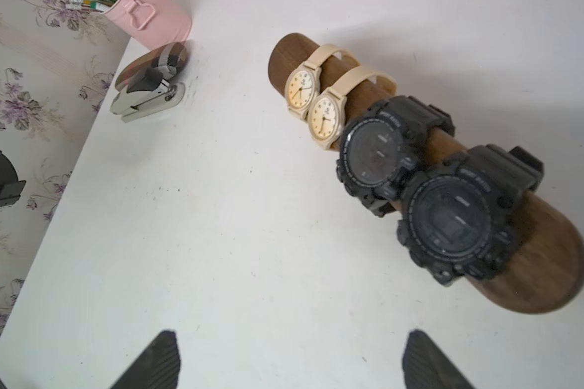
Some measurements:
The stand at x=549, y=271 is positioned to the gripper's right.
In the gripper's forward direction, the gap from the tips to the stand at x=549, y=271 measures 2 in.
